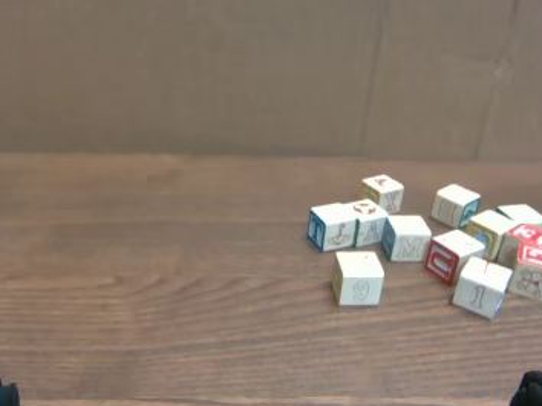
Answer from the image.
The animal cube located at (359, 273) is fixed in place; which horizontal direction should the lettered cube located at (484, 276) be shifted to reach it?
left
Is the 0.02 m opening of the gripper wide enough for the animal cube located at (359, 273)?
no
